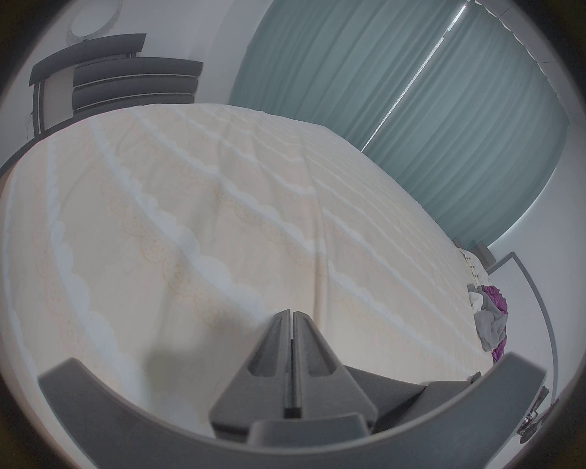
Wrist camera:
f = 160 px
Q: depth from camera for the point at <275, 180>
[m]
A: 0.200
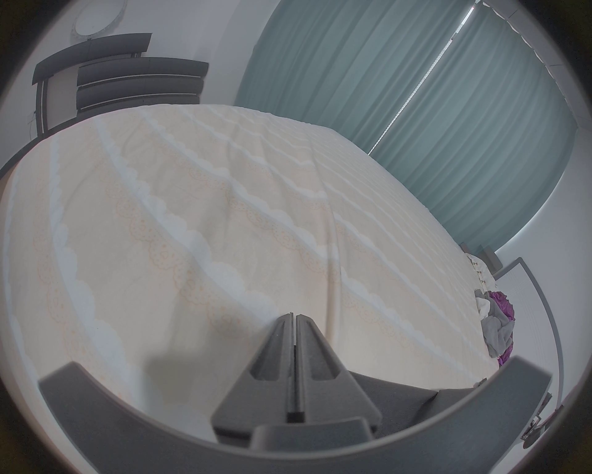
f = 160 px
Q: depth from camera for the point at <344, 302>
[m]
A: 0.127
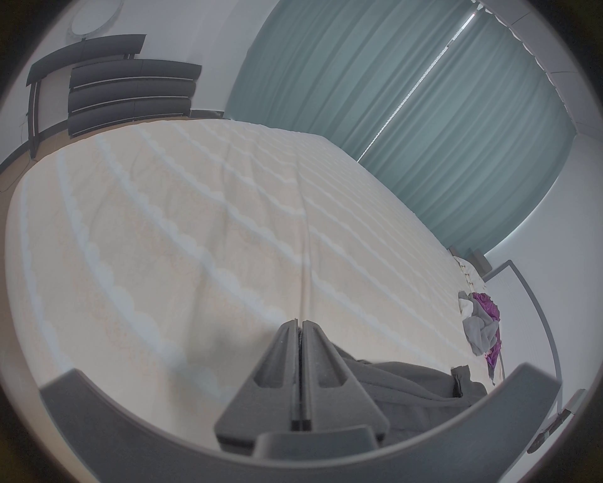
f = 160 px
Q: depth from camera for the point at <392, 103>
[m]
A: 0.977
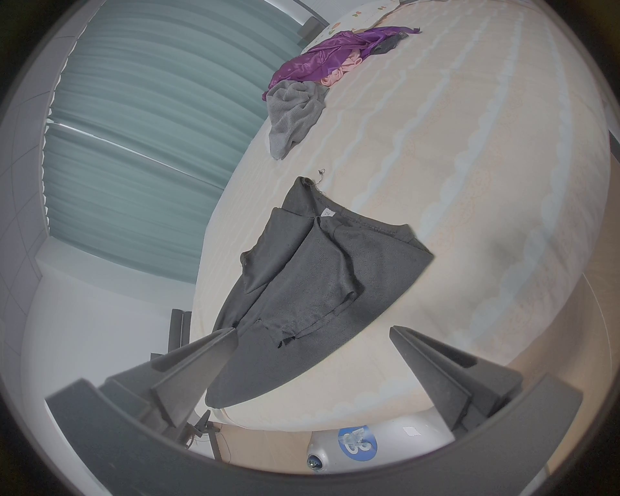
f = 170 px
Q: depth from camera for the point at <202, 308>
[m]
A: 0.621
